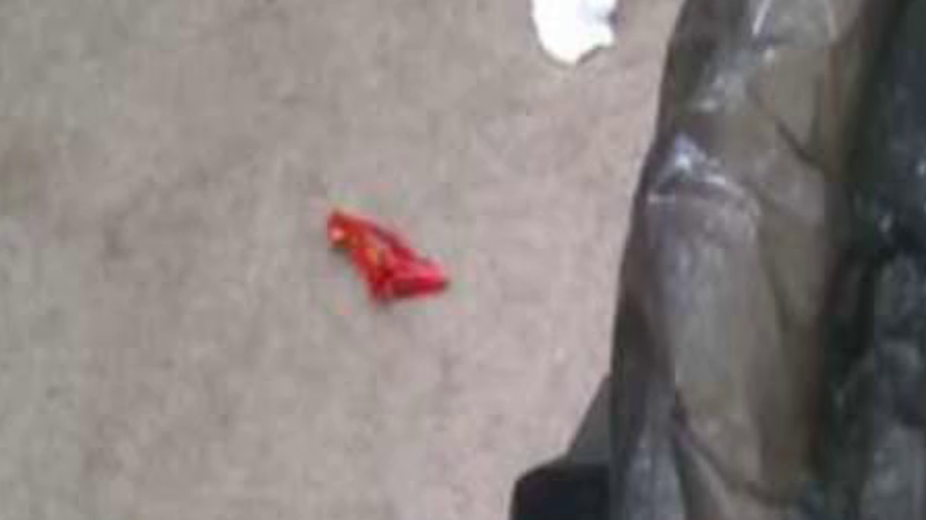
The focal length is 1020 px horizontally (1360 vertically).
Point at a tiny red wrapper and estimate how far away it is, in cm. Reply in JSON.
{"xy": [384, 260], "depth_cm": 65.7}
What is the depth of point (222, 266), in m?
0.660
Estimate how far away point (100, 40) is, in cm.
75.4
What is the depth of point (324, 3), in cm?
78.3
